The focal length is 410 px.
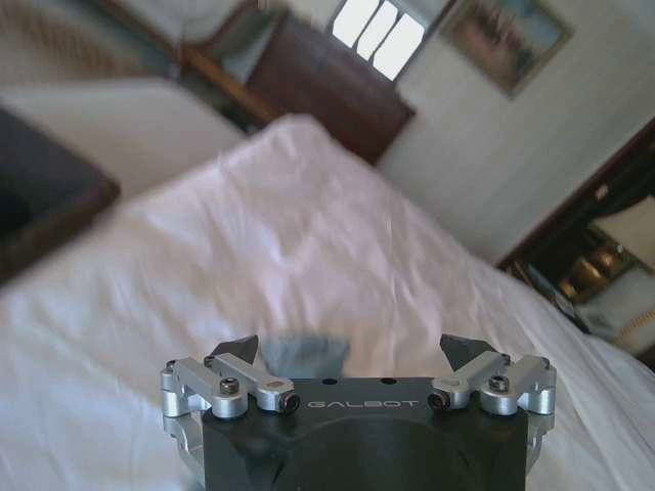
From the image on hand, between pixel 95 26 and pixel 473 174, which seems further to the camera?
pixel 473 174

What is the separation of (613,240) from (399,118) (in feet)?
5.217

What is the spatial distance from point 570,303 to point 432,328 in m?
1.996

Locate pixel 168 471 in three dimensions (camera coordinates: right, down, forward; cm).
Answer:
(-12.8, 17.7, 31.8)

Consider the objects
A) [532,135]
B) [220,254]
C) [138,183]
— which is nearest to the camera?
[220,254]

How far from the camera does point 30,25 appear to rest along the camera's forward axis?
220.2 centimetres

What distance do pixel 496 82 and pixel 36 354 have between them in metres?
3.608

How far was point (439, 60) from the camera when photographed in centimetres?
320.7

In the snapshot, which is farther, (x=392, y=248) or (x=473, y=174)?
(x=473, y=174)

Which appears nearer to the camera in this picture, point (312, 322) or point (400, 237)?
point (312, 322)

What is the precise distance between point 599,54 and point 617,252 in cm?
171.4

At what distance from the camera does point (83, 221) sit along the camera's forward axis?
435 millimetres

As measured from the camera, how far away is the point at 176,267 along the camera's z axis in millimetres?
493

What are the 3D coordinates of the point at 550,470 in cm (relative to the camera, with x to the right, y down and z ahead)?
(40.8, 40.7, 73.6)

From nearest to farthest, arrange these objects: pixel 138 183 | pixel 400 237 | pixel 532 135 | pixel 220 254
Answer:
pixel 220 254 → pixel 138 183 → pixel 400 237 → pixel 532 135

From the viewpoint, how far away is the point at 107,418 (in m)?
0.317

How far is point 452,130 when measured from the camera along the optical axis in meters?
3.414

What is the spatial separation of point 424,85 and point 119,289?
132.12 inches

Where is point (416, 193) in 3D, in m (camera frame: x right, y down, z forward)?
(0.792, -0.508, 3.665)

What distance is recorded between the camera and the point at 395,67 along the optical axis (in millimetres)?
3234

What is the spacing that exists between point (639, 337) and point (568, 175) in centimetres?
174.1

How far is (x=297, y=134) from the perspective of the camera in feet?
4.373

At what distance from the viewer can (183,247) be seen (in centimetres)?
53.5
